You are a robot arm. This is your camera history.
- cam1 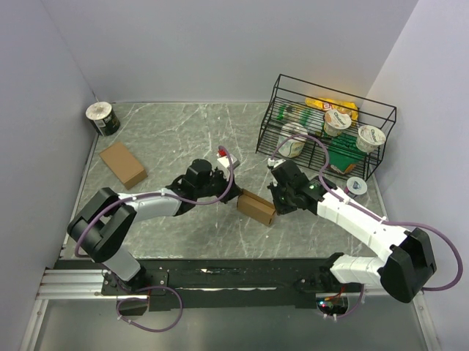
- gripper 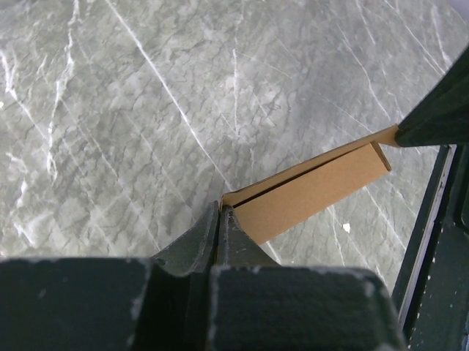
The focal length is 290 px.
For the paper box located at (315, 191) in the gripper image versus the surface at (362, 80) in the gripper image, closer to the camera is the paper box located at (315, 191) in the gripper image.
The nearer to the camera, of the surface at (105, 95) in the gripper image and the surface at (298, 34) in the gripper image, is the surface at (105, 95) in the gripper image.
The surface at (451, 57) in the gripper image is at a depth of 408 millimeters.
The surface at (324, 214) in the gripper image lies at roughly 273 millimeters from the camera.
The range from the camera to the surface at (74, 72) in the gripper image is 231 millimeters.
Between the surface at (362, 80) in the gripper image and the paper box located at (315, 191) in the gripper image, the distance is 224 millimeters.
